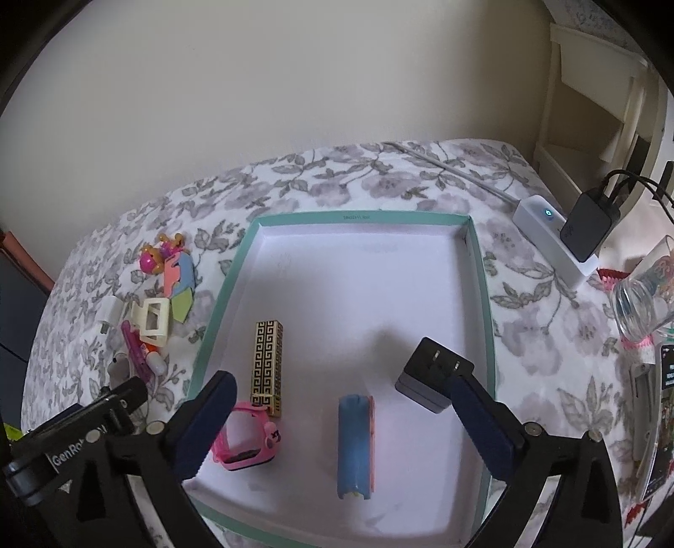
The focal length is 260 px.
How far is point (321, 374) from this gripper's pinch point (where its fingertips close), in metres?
0.079

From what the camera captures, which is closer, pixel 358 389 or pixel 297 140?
pixel 358 389

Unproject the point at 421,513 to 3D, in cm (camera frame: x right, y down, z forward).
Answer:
(5.7, 15.6, 13.2)

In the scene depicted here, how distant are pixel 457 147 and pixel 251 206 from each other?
0.341 m

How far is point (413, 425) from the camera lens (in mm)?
169

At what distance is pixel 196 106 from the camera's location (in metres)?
0.321

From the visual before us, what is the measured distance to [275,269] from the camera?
10.42 inches

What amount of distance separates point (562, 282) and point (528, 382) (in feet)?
0.406

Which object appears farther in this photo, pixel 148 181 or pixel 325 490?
pixel 148 181

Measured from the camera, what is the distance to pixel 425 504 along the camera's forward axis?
13.5 cm

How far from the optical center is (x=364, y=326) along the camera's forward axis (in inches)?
8.52

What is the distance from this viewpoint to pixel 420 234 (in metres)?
0.255

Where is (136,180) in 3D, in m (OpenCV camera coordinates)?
(-0.494, -0.281, 0.429)

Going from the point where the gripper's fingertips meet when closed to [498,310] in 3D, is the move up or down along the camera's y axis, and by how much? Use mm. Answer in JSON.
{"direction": "up", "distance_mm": 25}

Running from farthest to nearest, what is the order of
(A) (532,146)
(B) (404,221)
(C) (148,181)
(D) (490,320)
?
(C) (148,181) > (A) (532,146) > (B) (404,221) > (D) (490,320)

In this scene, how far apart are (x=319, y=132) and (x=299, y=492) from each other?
0.491 m

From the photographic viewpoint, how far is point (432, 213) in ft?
0.766

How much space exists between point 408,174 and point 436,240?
0.128 m

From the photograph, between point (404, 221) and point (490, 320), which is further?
point (404, 221)

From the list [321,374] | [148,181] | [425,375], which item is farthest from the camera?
[148,181]

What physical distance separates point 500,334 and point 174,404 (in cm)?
31.6

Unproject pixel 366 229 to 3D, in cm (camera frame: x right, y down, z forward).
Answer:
(2.6, -7.1, 26.5)

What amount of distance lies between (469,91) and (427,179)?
21.9 centimetres

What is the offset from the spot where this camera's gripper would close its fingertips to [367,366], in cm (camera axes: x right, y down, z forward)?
(1.9, 1.8, 7.0)

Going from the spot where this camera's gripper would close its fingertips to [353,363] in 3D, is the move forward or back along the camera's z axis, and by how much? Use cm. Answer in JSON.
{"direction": "forward", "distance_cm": 7.2}

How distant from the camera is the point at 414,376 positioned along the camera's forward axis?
0.140m

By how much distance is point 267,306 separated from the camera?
0.243 m
